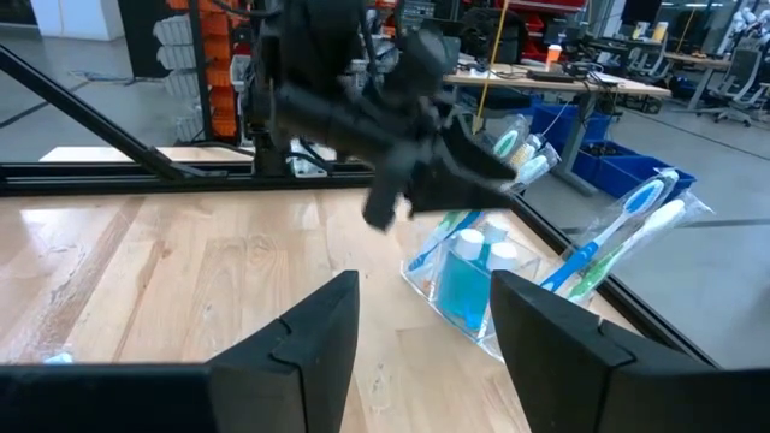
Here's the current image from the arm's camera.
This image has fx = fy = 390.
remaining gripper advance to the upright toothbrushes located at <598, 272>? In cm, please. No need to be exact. About 18 centimetres.
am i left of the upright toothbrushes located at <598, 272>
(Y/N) Y.
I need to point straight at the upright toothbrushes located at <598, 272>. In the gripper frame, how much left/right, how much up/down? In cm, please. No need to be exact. Right by 16 centimetres, then down by 10 centimetres.
